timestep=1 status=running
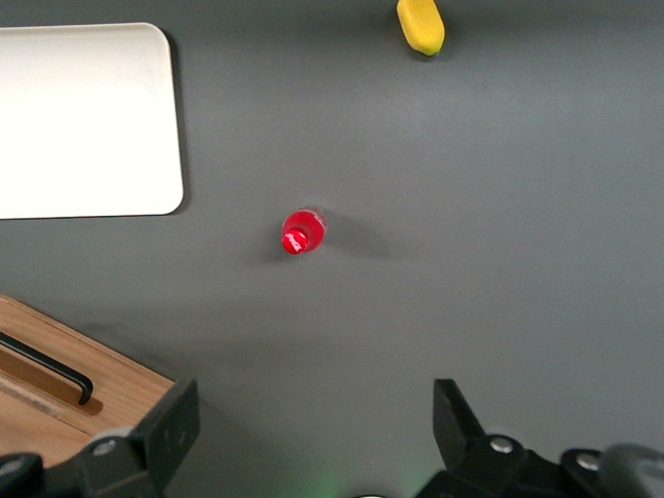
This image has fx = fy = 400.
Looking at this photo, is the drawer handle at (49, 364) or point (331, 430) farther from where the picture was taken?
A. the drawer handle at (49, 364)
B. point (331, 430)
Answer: B
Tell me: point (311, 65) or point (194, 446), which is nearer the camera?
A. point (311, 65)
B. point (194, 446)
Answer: A
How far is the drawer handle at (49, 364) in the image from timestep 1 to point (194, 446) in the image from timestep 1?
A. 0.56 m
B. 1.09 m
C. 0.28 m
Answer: C
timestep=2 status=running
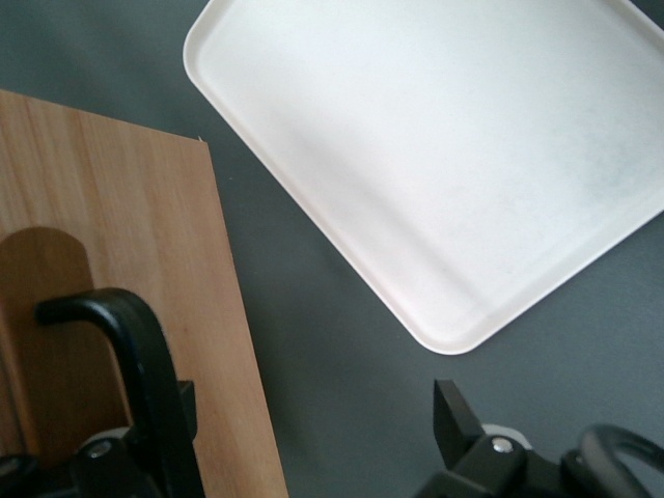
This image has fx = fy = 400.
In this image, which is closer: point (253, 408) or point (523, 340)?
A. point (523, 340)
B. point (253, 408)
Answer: B
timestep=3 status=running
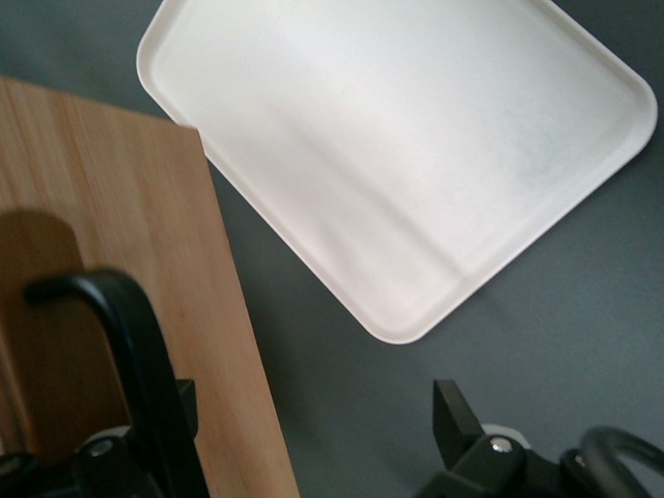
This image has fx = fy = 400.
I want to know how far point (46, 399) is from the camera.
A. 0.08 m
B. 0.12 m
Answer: B
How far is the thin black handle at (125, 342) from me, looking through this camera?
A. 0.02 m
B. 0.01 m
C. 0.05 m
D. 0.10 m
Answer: D
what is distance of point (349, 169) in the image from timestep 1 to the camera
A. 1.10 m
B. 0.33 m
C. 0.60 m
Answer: C
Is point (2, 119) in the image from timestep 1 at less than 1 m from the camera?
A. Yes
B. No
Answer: A
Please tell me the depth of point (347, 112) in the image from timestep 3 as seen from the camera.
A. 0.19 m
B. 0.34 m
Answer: B
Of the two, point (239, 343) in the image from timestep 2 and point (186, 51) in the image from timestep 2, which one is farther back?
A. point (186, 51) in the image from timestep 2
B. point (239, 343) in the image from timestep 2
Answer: A
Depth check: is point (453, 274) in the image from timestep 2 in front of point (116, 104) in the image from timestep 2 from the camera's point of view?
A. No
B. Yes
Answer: B
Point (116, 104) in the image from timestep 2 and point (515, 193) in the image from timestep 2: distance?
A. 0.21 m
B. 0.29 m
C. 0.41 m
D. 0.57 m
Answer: C
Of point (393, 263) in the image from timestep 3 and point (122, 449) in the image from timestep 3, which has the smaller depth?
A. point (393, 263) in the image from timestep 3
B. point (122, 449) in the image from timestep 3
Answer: B
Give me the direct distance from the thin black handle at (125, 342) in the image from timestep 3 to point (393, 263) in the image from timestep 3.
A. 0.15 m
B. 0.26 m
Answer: B
